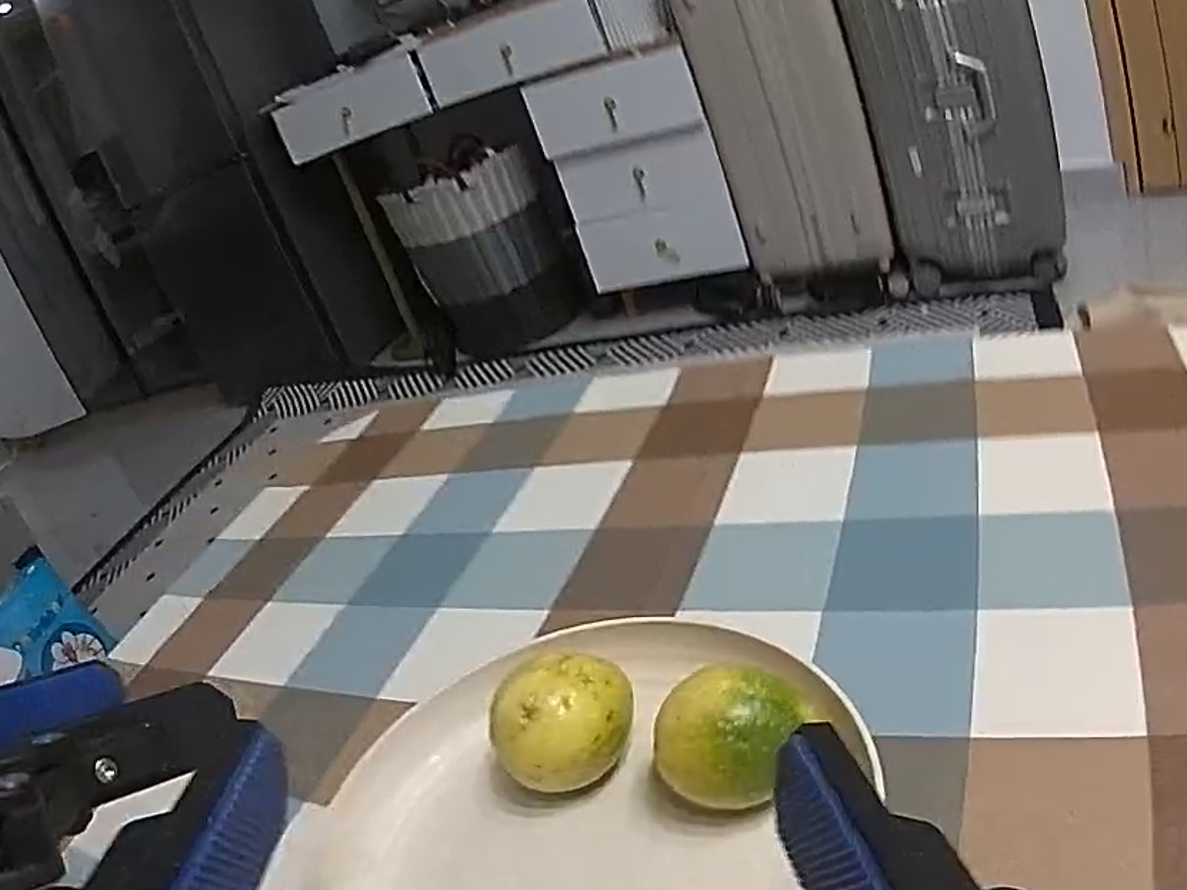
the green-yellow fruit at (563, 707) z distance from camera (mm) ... 292
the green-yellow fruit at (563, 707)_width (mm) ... 48
